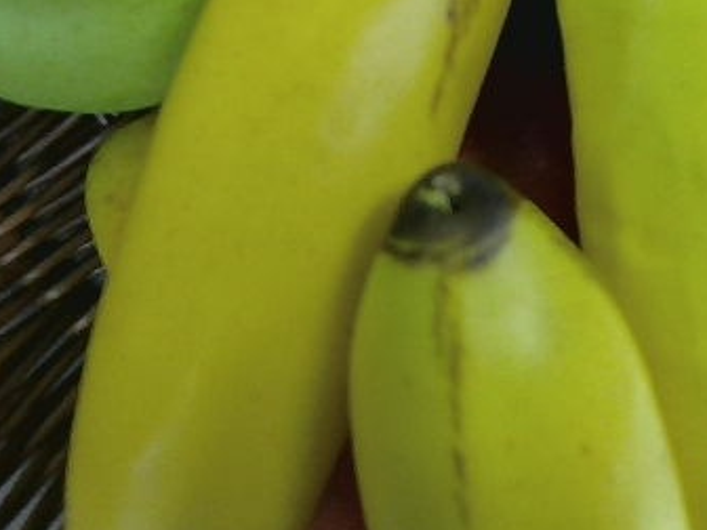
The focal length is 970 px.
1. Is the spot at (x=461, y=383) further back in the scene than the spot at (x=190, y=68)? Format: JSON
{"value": false}
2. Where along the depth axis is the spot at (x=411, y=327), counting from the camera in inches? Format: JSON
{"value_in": 4.5}
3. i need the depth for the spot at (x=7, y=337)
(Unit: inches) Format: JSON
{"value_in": 8.3}
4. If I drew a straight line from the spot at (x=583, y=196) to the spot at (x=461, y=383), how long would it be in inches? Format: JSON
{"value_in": 1.5}
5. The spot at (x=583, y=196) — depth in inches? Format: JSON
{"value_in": 5.3}
